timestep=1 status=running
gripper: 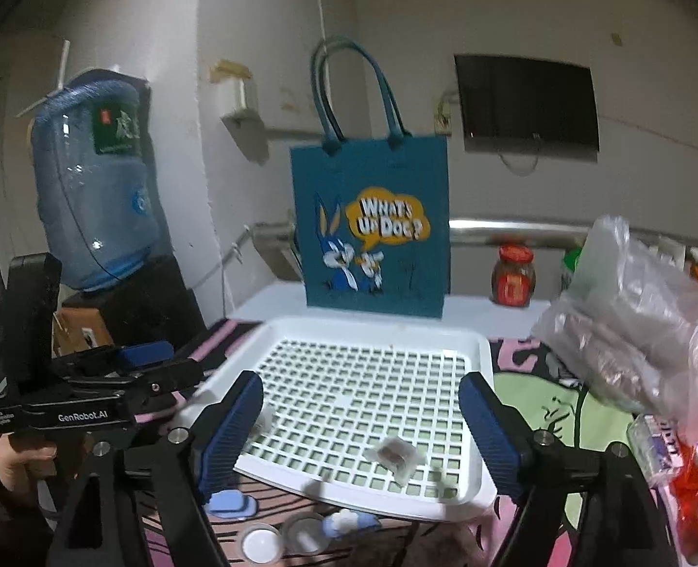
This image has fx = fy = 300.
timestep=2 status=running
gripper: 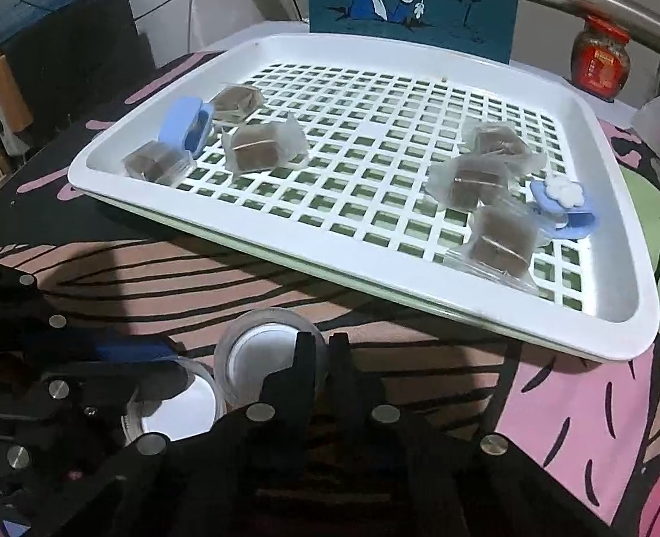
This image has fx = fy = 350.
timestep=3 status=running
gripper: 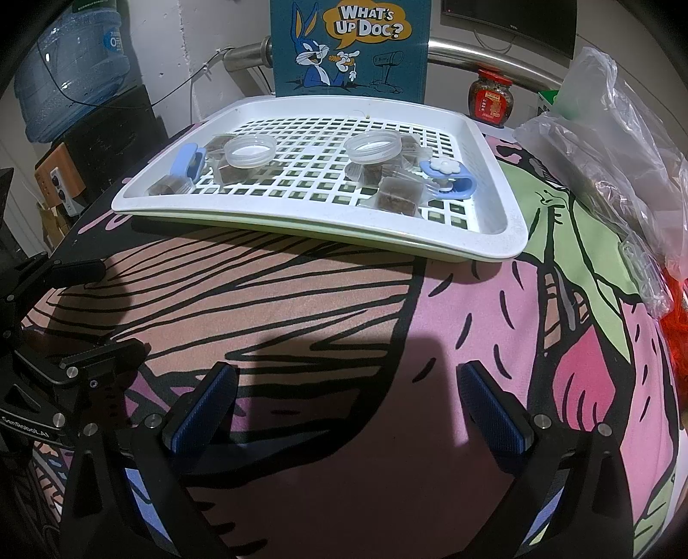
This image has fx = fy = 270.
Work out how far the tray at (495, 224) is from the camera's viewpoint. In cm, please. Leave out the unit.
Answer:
13.8
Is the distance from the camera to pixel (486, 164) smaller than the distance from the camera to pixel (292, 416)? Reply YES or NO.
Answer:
NO
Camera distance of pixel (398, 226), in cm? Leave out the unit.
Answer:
11.6
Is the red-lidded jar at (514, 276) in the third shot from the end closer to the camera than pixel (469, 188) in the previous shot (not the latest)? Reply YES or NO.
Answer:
NO
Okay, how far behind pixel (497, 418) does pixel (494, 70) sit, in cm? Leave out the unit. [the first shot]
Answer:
98.0
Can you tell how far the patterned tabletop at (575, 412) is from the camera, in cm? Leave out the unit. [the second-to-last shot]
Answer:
10.9
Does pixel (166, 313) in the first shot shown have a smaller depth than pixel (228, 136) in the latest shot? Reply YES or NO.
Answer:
NO
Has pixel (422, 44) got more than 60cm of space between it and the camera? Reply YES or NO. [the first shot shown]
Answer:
YES
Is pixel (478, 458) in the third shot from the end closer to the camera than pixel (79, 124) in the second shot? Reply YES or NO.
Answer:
YES
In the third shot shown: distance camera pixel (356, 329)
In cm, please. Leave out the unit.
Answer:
12.6
